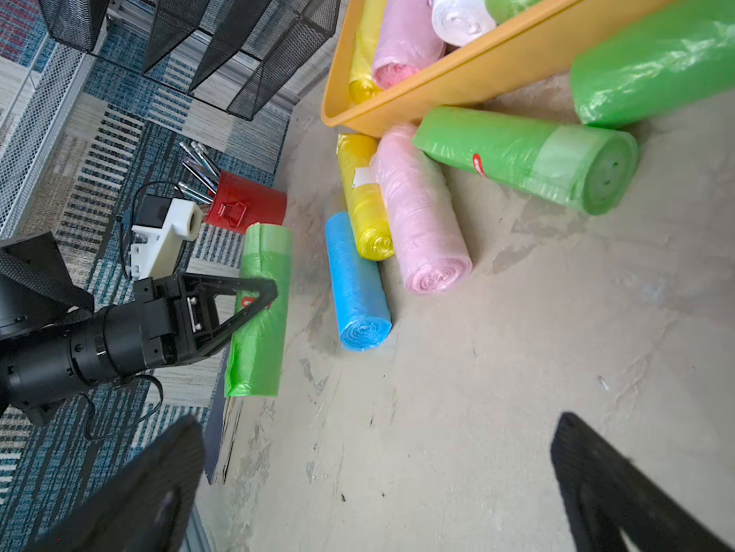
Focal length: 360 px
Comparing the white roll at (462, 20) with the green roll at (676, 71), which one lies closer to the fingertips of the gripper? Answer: green roll
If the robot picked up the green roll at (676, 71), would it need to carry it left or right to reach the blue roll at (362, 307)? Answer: left
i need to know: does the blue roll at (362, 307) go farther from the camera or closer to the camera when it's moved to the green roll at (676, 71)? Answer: closer
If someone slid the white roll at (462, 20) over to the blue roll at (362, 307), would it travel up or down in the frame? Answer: down
